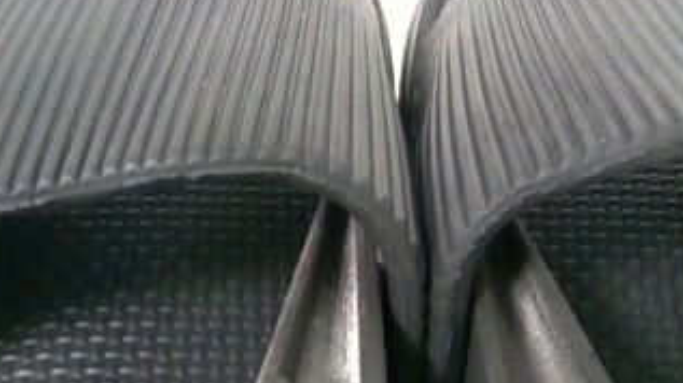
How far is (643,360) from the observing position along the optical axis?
99 mm

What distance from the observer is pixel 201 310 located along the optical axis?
0.103 metres

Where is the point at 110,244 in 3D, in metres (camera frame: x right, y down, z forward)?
(-0.035, 0.008, 0.108)

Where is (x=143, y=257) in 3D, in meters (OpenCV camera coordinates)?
(-0.030, 0.010, 0.107)

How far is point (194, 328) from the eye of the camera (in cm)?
10.1

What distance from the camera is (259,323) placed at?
0.102m

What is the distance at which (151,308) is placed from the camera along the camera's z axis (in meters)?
0.103

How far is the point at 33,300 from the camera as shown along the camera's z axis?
0.336 ft

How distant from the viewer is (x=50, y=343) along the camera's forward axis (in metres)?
0.099

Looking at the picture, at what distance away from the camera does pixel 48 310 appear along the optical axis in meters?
0.102

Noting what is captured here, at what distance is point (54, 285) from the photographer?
4.09 inches
